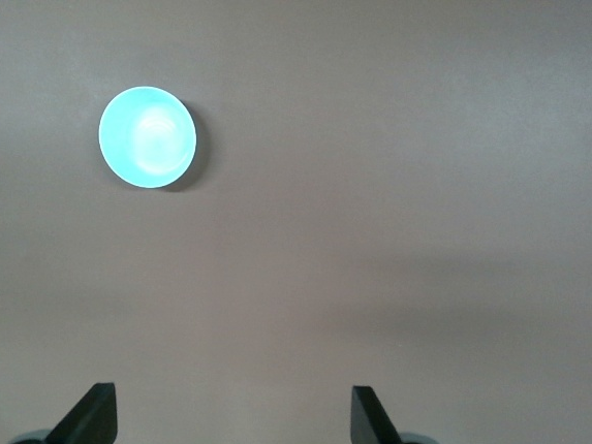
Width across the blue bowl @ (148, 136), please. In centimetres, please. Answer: 11.6 cm
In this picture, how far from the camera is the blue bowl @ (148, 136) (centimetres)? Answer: 51.6 cm
